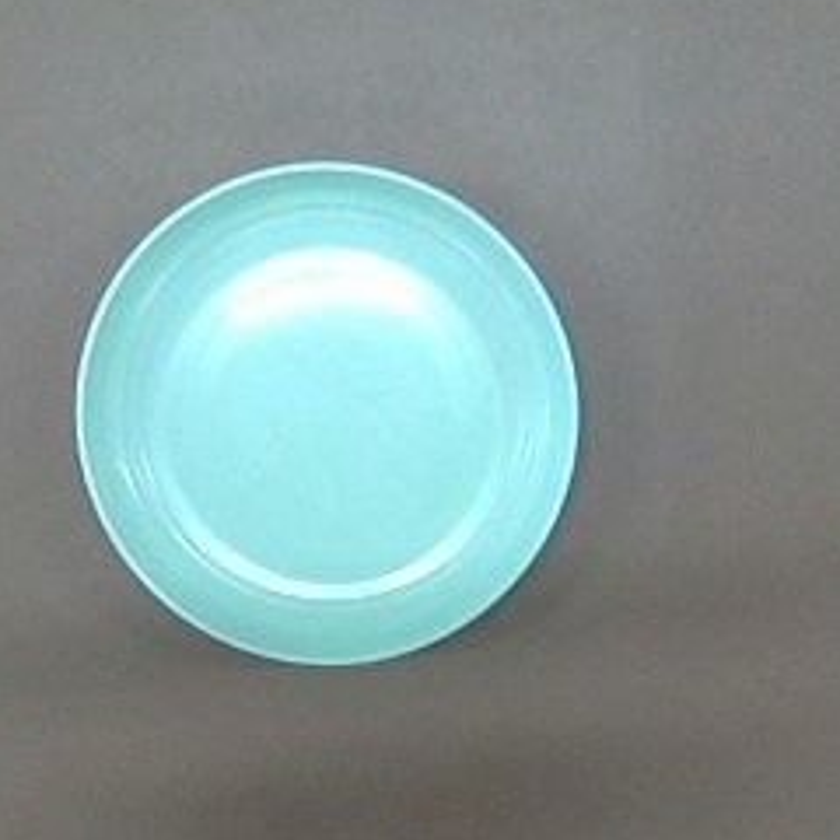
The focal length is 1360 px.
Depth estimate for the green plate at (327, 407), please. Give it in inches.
22
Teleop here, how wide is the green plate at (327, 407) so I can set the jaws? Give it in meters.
0.20
